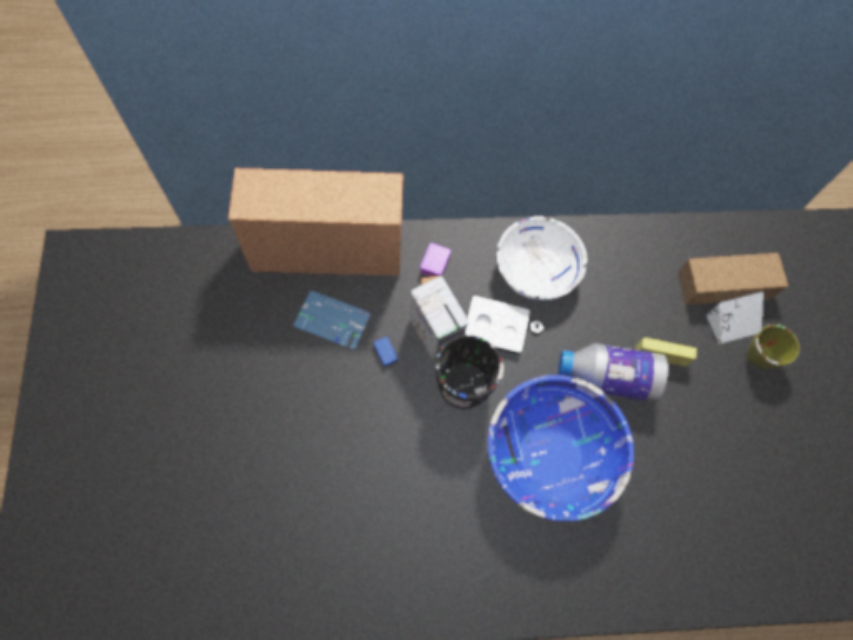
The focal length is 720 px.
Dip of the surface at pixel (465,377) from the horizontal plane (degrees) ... 0
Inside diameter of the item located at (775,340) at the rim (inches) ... 2.0
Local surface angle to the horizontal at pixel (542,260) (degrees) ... 0
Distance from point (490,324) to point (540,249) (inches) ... 5.2
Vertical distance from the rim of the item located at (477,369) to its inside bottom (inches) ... 3.2
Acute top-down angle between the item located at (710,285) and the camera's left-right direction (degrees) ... 5
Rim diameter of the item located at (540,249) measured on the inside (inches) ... 4.4
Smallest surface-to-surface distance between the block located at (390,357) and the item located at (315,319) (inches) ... 0.8
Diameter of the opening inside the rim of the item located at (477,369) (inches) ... 2.8
